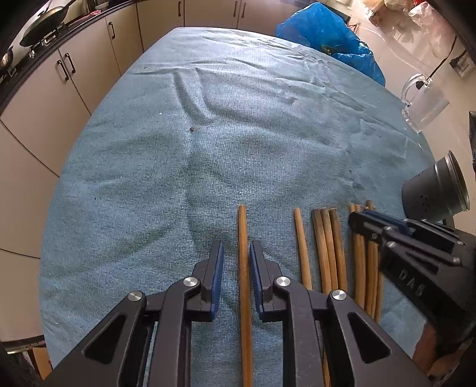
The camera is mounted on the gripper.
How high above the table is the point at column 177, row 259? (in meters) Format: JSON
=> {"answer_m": 0.000}
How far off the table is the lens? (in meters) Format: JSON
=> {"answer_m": 0.132}
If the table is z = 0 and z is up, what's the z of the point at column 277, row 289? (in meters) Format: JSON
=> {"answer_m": 0.052}
